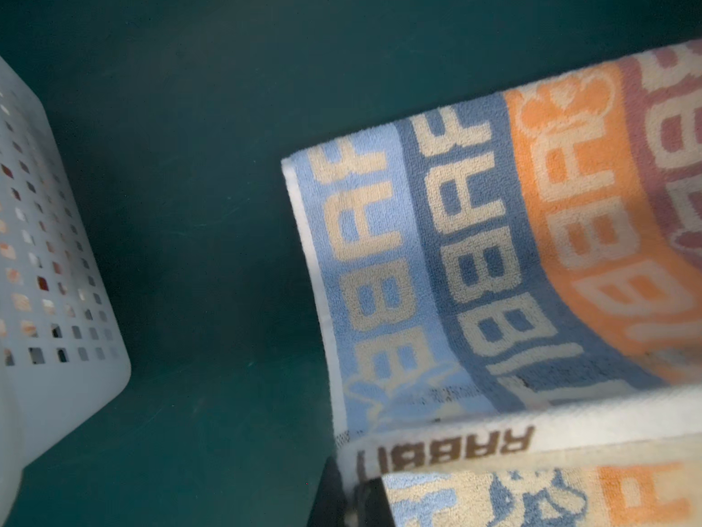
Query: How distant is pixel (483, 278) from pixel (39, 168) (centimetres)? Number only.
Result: 25.8
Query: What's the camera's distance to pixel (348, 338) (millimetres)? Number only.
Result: 172
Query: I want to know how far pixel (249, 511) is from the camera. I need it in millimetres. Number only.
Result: 180
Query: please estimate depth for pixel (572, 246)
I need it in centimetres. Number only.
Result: 17.2
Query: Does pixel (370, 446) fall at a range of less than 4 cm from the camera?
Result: Nope
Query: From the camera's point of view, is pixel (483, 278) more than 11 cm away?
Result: Yep
